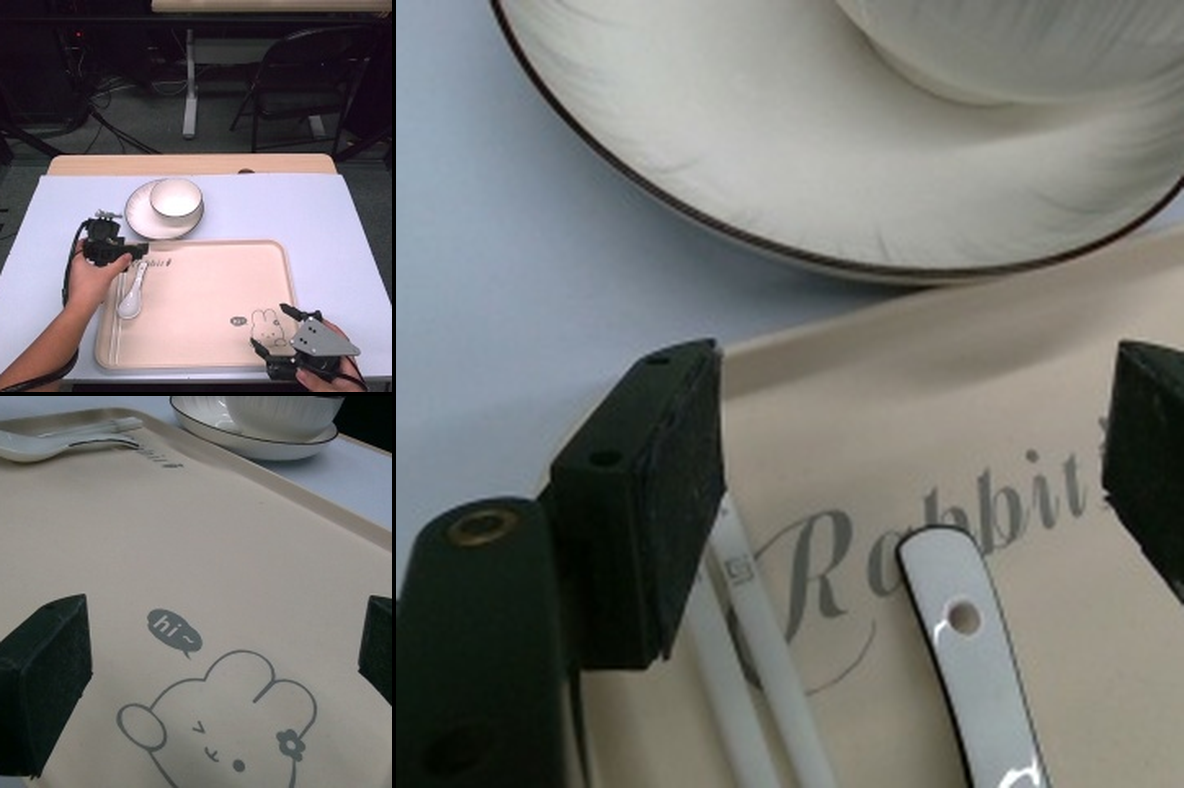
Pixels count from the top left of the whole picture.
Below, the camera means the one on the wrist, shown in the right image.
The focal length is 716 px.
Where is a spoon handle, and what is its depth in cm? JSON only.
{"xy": [978, 654], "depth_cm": 14.4}
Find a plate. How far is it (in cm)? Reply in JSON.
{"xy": [830, 182], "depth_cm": 17.5}
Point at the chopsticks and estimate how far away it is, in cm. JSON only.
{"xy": [775, 664], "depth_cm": 13.5}
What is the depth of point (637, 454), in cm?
7.3
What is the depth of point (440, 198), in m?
0.158
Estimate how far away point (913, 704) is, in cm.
13.9
